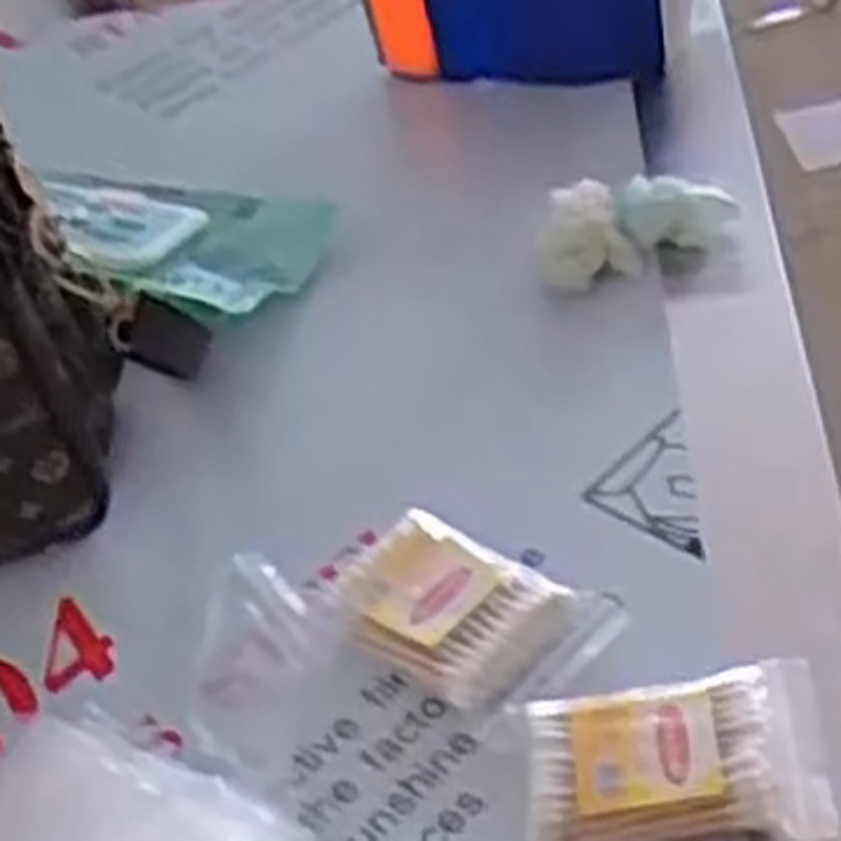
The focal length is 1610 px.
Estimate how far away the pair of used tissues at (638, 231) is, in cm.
69.1
